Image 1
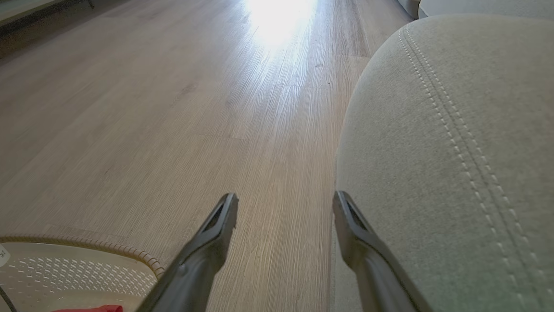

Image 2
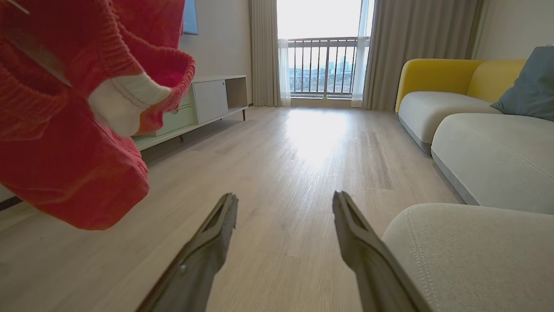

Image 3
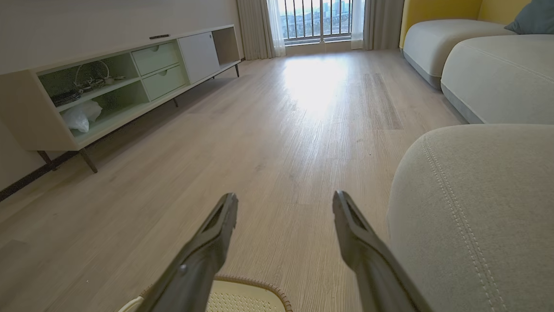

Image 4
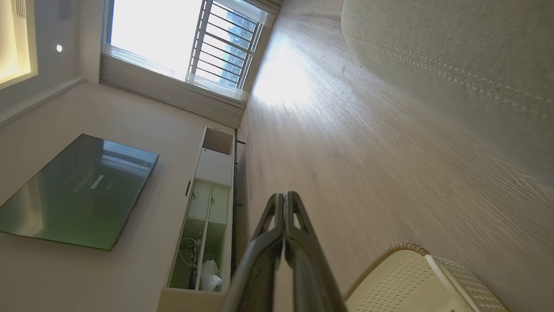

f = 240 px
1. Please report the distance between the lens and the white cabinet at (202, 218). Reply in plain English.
Estimated at 165.5 centimeters.
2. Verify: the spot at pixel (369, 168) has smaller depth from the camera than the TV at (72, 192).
Yep
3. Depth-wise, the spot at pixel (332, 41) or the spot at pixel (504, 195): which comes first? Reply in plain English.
The spot at pixel (504, 195).
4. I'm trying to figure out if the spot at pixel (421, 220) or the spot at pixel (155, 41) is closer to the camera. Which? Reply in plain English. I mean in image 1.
The nearer one is the spot at pixel (421, 220).
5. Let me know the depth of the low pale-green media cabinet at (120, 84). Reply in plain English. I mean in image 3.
Maybe 129.9 centimeters.
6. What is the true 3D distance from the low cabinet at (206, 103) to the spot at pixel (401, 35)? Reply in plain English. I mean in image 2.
About 262.1 centimeters.
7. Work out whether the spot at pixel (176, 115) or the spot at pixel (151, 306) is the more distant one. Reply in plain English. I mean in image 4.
The spot at pixel (176, 115) lies farther out.
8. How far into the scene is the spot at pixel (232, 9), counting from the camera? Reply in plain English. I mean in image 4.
Depth: 324.9 centimeters.
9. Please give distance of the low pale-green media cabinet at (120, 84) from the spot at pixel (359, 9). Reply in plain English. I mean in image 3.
Estimated: 300.7 centimeters.
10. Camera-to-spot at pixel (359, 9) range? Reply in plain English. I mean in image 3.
About 306.9 centimeters from the camera.
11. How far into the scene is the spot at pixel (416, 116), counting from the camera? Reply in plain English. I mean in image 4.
62.3 centimeters from the camera.
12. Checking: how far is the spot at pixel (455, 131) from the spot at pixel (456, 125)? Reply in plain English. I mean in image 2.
Around 3.3 centimeters.
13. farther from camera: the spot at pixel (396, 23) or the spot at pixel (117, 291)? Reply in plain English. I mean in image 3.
The spot at pixel (396, 23), I'd say.
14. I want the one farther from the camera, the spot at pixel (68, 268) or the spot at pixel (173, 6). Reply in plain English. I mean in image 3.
The spot at pixel (173, 6) is deeper.
